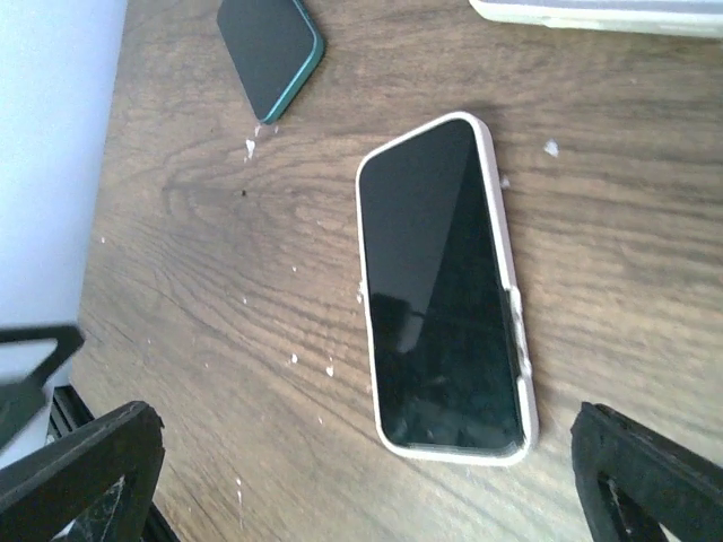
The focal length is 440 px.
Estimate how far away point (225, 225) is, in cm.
35.0
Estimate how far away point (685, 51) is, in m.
0.152
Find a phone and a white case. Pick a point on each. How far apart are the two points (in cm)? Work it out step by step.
Phone: pixel (453, 392), depth ≈ 18.9 cm
White case: pixel (525, 394), depth ≈ 17.1 cm
Gap across the image ≈ 2.5 cm
Depth gap = 18.9 − 17.1 = 1.8 cm
Distance = √(gap across the image² + depth gap²) = √(2.5² + 1.8²) = 3.1 cm
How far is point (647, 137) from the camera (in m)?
0.157
